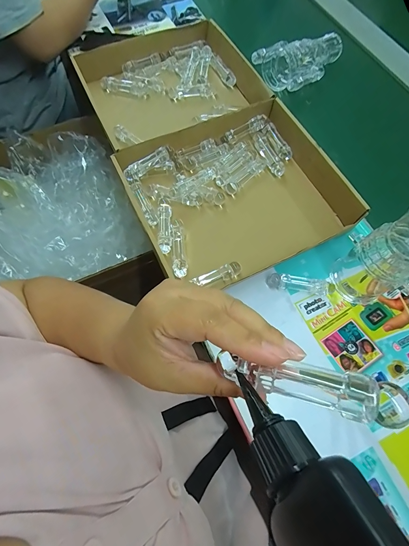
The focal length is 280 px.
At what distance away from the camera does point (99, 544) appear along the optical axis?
179mm

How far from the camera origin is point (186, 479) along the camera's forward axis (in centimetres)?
31.7

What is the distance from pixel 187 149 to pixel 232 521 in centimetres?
56.2

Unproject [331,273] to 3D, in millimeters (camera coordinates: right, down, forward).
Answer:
(199, 1, 448)

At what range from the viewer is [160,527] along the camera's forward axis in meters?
0.206

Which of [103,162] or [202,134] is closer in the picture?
[202,134]

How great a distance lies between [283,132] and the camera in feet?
1.719

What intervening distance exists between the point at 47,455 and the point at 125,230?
1.730 ft

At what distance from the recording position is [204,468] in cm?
34.4

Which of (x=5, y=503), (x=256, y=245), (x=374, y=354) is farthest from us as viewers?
(x=256, y=245)

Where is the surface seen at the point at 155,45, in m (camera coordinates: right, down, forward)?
(-0.105, -0.485, 0.606)

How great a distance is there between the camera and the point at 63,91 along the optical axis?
2.589 feet

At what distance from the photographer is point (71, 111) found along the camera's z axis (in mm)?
806

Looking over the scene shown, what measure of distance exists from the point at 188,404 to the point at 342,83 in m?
0.729

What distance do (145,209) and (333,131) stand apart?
44.8cm

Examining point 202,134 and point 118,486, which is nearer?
point 118,486

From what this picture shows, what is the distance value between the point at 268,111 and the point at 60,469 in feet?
1.904

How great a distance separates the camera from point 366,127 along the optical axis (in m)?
0.599

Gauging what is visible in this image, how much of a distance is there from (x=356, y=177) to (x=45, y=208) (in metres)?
0.644

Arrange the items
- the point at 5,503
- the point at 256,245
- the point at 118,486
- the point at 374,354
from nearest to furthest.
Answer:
the point at 5,503, the point at 118,486, the point at 374,354, the point at 256,245

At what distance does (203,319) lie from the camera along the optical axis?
0.151 m

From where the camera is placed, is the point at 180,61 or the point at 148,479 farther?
the point at 180,61

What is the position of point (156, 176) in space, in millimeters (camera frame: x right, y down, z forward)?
(-85, -170, 502)
